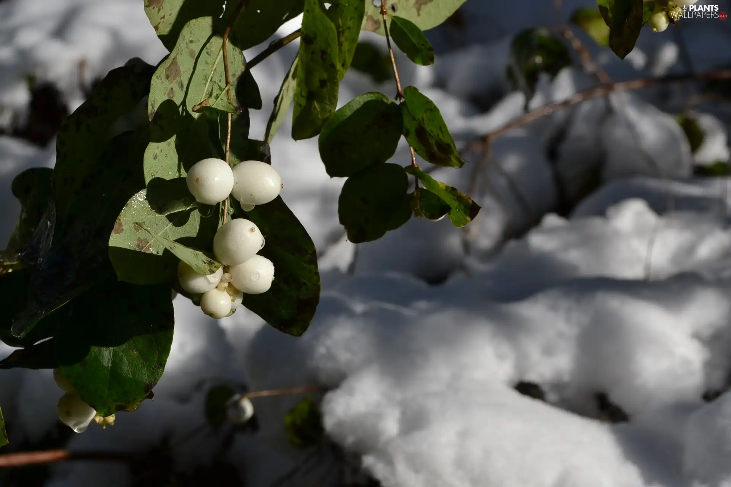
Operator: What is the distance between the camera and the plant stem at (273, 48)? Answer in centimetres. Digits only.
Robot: 26.3
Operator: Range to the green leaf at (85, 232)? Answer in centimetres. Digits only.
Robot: 24.3
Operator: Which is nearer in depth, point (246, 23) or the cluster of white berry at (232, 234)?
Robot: cluster of white berry at (232, 234)
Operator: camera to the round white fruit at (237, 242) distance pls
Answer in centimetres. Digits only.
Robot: 21.8
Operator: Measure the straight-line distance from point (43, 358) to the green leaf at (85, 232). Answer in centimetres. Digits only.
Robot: 3.5
